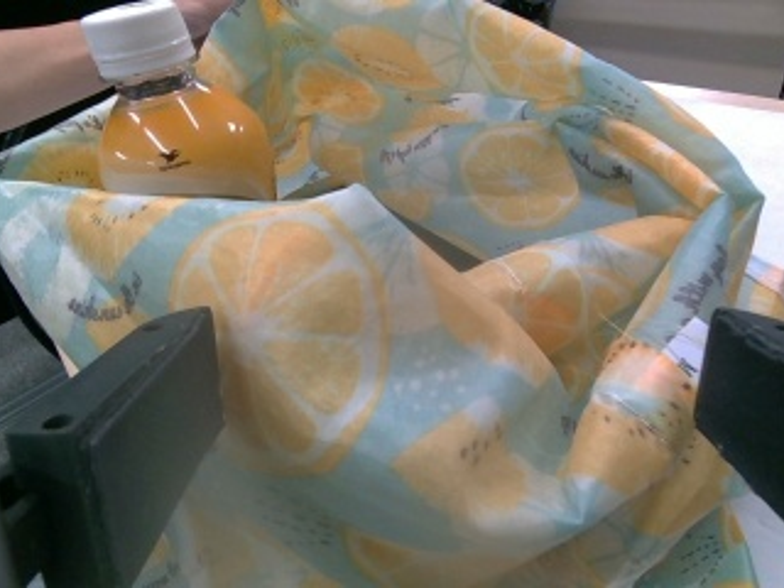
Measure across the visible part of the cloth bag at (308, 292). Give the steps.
Actual size ~ 20.3 cm
Opposite edges: (20, 292), (777, 292)
Size in pixels = 777 - 20 = 757 px
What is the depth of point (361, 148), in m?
0.271
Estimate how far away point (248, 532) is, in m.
0.103
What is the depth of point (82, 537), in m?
0.055
